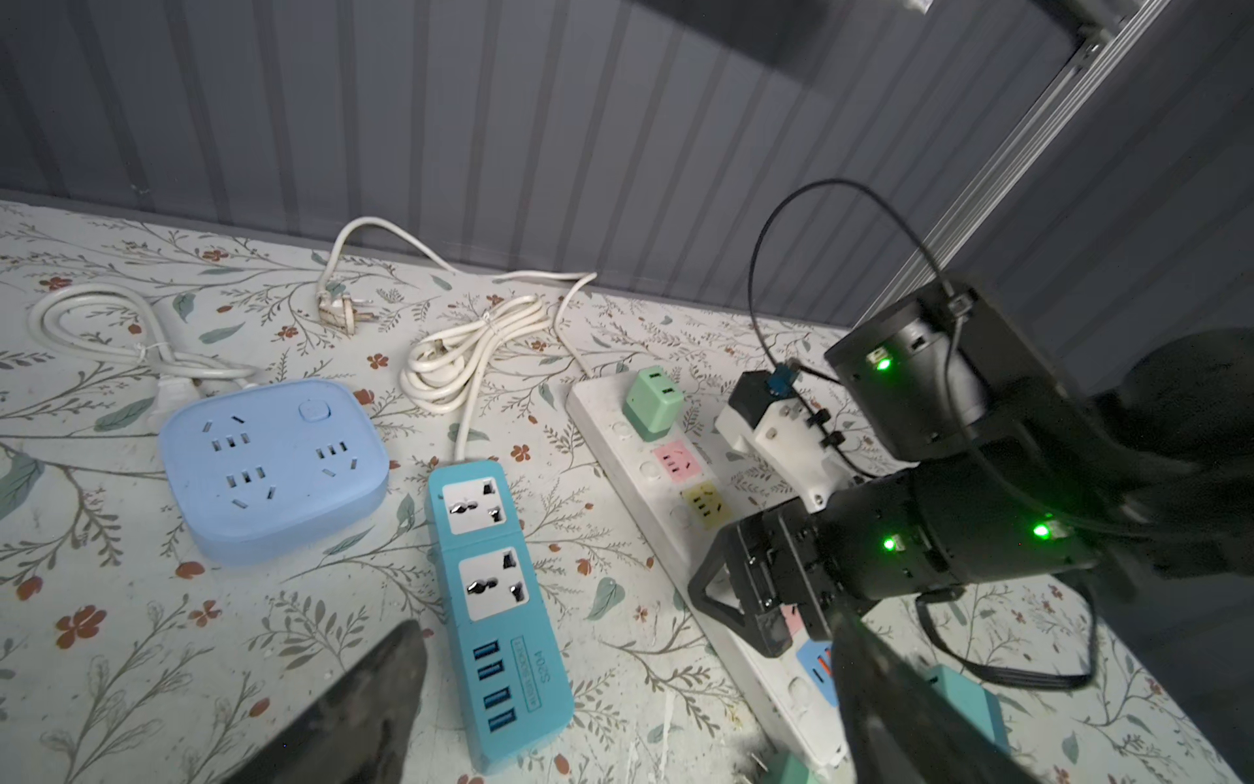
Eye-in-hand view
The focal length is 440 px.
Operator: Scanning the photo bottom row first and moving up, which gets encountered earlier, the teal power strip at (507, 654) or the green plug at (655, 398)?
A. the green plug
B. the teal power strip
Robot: B
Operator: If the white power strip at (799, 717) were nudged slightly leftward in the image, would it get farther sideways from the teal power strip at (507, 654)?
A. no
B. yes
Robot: A
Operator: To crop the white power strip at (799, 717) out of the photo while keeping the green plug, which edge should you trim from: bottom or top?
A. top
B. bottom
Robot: B
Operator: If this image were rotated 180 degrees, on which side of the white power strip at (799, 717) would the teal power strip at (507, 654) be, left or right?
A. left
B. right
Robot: B
